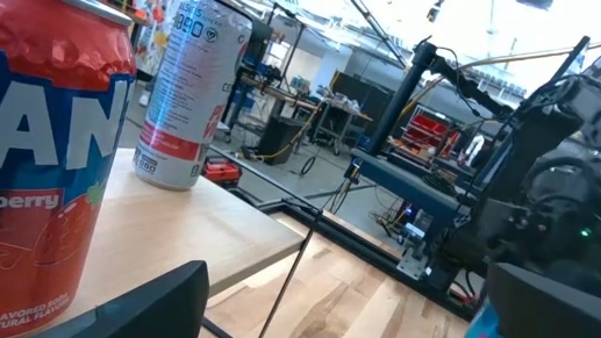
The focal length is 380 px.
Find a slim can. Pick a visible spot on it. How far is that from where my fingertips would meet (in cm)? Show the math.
Where the fingertips would meet: at (350, 278), depth ≈ 11.0 cm
Slim can: at (210, 33), depth ≈ 28.1 cm
Ahead = object depth - fingertip depth = 28.1 - 11.0 = 17.1 cm
Right of the fingertips ≈ -8.9 cm
Down from the fingertips ≈ -15.4 cm
Total distance = √(ahead² + right² + down²) = √(17.1² + (-8.9)² + (-15.4)²) = 24.7 cm
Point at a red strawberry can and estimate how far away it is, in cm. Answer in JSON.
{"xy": [37, 76], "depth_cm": 10.3}
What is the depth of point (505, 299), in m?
0.10
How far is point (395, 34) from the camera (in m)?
4.73
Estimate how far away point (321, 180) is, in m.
3.98
